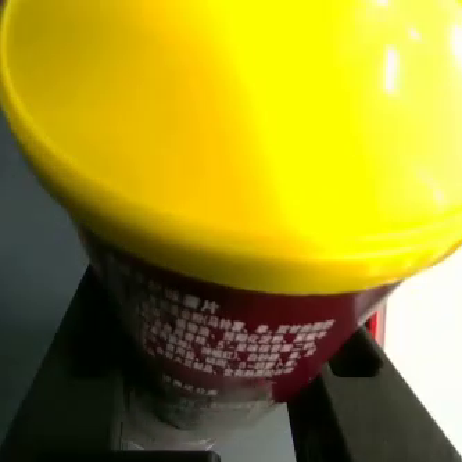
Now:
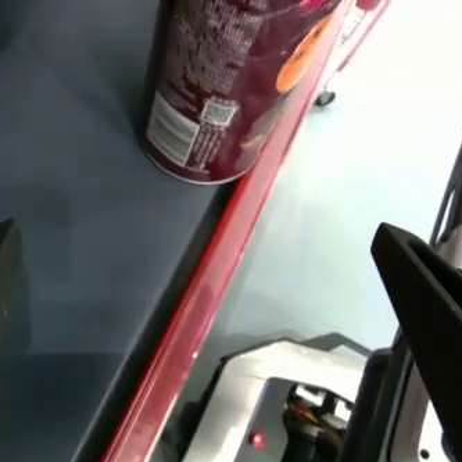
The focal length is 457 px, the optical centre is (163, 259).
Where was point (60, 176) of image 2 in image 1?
out of view
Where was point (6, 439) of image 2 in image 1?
out of view
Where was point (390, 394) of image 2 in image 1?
out of view
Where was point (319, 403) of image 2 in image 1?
out of view
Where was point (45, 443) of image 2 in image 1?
out of view
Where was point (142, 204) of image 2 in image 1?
out of view
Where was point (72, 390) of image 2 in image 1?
out of view
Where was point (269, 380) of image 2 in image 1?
out of view
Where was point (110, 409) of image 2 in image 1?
out of view
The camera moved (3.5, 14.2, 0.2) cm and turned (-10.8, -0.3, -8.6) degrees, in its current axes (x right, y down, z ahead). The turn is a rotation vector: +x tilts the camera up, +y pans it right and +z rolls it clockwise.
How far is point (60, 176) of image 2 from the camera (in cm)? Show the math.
In image 1: out of view, so can't triangulate
Estimated depth ≈ 22.4 cm
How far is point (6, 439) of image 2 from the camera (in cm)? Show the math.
In image 1: out of view, so can't triangulate
Estimated depth ≈ 17.9 cm
